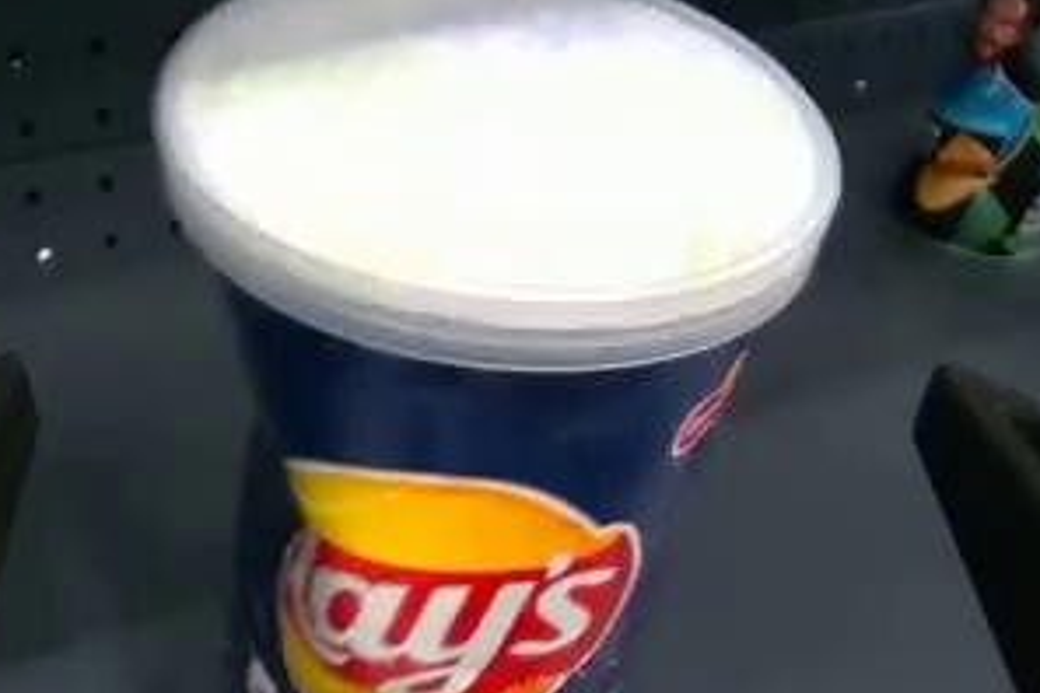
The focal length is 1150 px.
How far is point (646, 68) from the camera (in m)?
0.127
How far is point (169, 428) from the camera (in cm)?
37.1
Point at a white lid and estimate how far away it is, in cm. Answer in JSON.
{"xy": [505, 169], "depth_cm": 11.3}
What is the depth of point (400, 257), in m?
0.104
